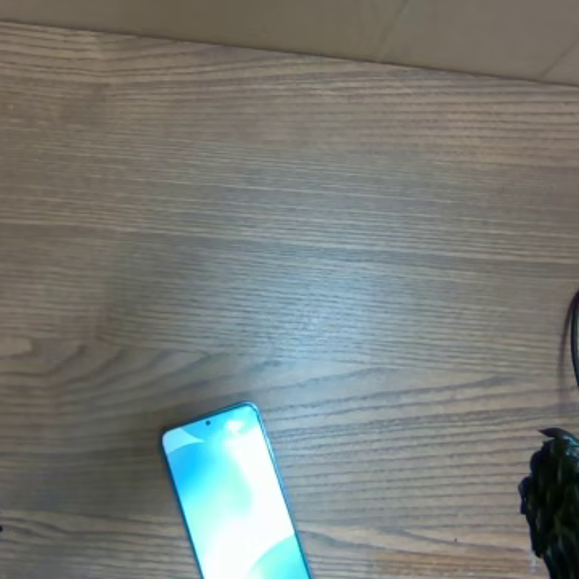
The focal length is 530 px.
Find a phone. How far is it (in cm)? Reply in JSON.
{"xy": [217, 451], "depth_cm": 38.5}
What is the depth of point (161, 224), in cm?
41.1
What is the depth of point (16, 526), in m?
0.372
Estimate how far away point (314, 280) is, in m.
0.416
